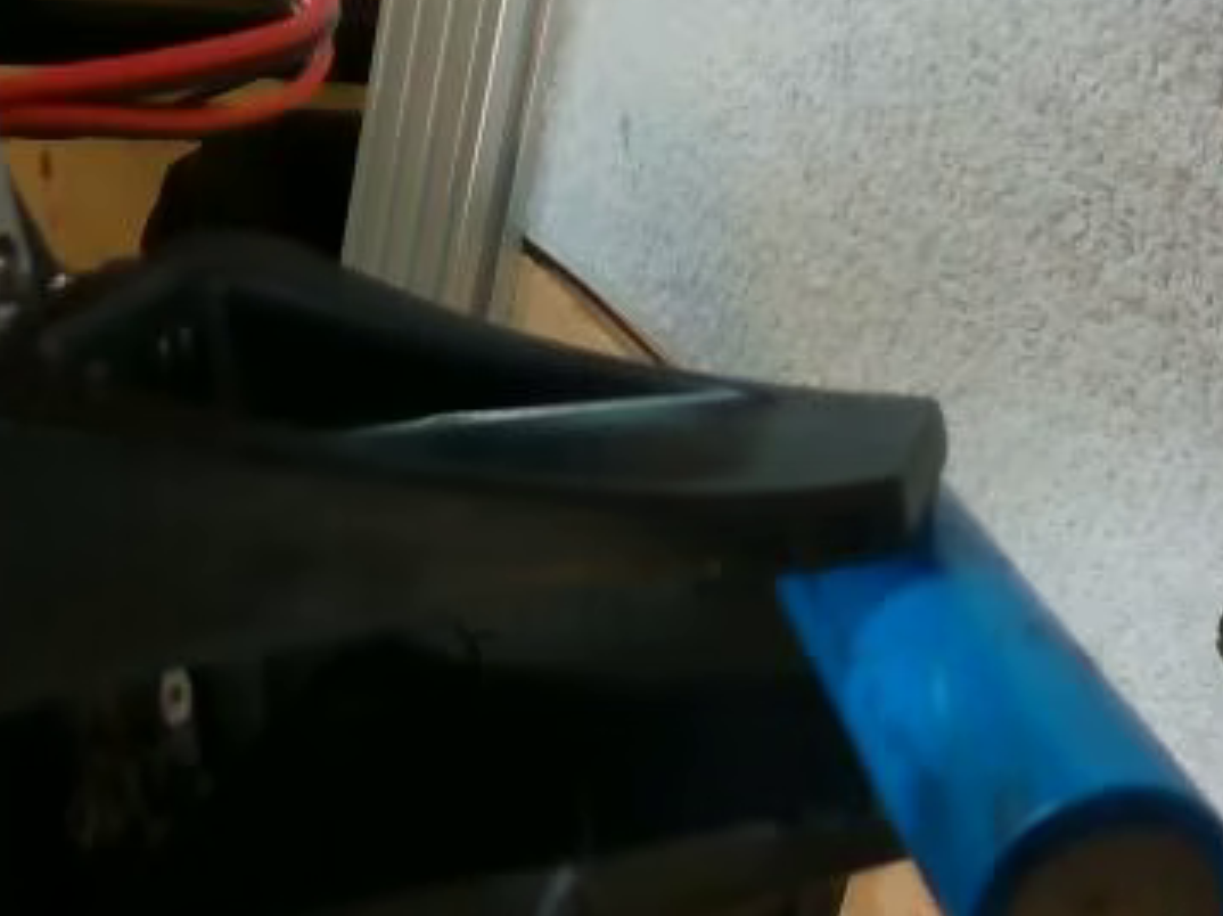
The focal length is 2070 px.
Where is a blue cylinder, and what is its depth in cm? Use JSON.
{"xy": [1084, 876], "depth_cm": 12.3}
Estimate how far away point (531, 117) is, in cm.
58.0
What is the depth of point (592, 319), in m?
0.571
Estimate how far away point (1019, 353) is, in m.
0.418
